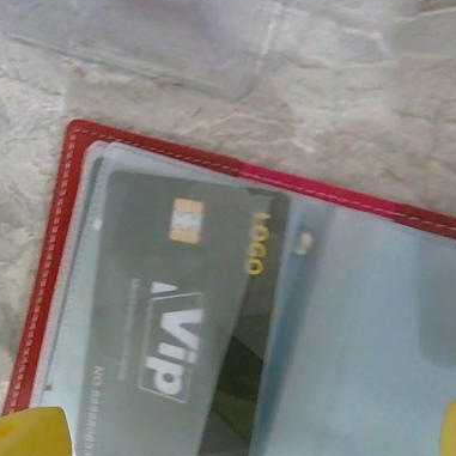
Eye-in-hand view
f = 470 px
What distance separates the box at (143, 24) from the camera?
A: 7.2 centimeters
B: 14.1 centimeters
B
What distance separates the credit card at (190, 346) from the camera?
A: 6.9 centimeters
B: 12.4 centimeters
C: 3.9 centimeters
B
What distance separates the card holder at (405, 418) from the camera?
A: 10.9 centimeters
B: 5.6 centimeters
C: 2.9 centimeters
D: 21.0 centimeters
A
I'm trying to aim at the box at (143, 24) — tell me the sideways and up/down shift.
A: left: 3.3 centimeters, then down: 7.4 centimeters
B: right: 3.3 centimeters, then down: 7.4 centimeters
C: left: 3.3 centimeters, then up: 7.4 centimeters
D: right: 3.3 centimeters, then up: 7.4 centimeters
C
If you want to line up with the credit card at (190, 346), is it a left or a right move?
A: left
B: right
A
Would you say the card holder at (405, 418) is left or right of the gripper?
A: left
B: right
B
